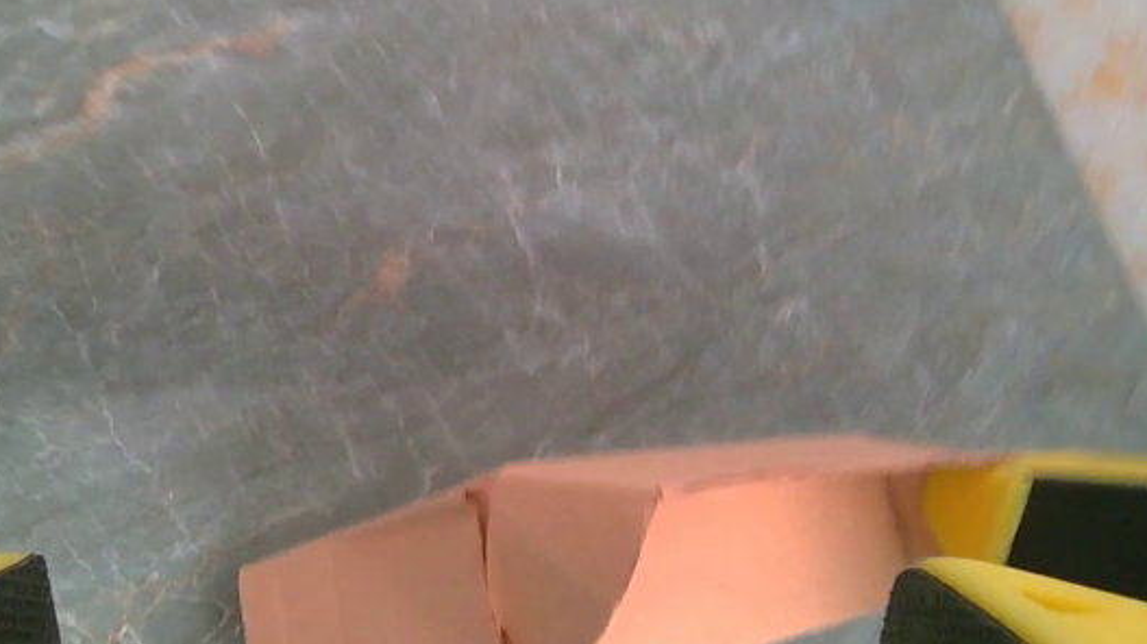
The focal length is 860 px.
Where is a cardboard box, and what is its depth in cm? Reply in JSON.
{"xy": [545, 584], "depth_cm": 14.4}
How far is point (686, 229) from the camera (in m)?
0.392
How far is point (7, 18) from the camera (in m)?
0.276
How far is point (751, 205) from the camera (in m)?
0.420
